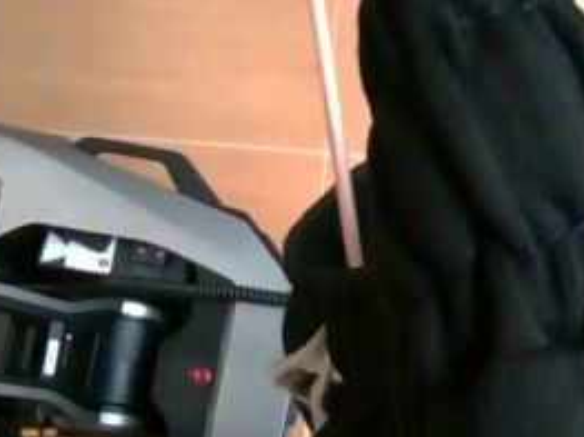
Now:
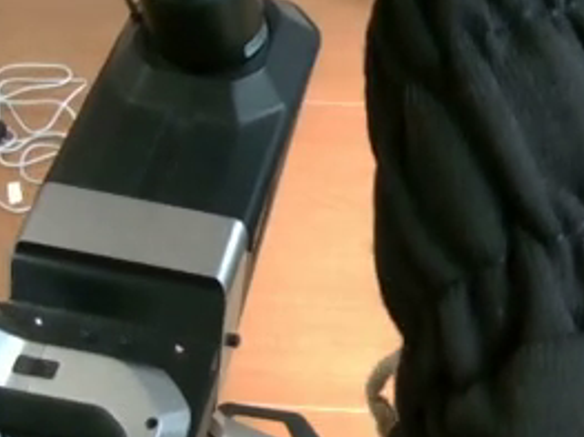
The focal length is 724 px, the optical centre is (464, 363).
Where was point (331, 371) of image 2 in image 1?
[231, 98]
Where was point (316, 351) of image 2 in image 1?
[207, 73]
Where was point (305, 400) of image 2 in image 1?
[196, 133]
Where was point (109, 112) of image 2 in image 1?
out of view
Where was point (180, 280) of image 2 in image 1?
out of view
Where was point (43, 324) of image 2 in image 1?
out of view
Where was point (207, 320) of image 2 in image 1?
out of view
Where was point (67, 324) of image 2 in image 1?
out of view
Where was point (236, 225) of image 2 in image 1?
out of view
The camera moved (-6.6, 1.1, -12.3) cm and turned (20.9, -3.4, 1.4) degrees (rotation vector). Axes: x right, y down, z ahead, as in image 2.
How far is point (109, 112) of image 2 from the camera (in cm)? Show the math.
In image 1: out of view, so can't triangulate
Depth ≈ 52.1 cm
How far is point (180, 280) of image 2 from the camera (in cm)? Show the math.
In image 1: out of view, so can't triangulate
Depth ≈ 48.3 cm
